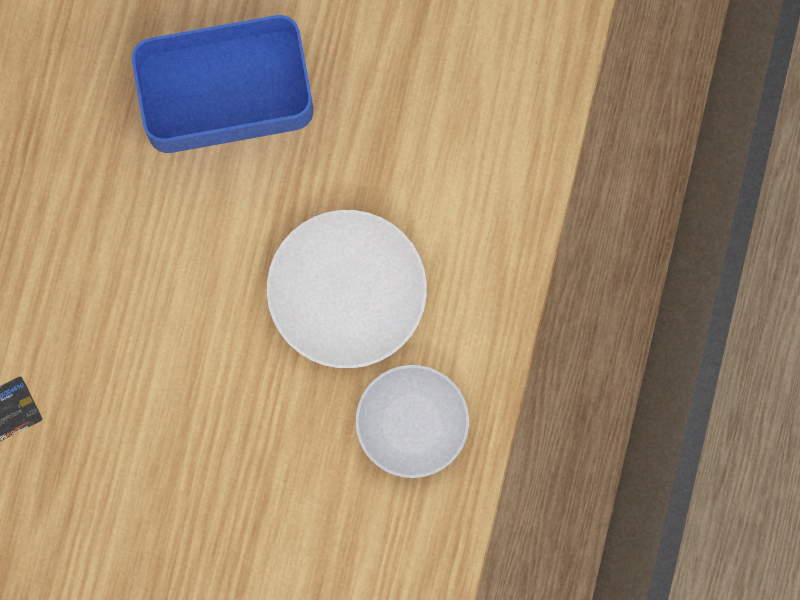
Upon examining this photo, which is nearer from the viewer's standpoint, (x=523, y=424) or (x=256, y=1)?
(x=256, y=1)

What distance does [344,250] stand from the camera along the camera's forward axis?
3342mm

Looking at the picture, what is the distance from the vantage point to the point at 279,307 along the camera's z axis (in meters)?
3.315

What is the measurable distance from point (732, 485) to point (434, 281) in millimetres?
997

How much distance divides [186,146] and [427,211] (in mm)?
269

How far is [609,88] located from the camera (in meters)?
4.283

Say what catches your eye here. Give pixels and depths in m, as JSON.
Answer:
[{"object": "bowl", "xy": [412, 421], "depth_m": 3.316}]

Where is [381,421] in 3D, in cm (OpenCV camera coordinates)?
(-2.0, 13.0, 331.5)

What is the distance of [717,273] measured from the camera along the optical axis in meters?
3.139

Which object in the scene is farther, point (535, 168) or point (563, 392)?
point (563, 392)

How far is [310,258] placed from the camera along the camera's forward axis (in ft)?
10.949

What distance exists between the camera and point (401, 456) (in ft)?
10.852

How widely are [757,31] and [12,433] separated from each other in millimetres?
932

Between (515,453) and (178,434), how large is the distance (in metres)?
0.980

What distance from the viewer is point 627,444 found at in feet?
13.829

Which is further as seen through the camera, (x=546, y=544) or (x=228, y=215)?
(x=546, y=544)

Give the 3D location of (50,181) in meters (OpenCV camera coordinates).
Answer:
(-0.379, -0.128, 3.358)

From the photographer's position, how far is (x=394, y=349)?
3.296 meters
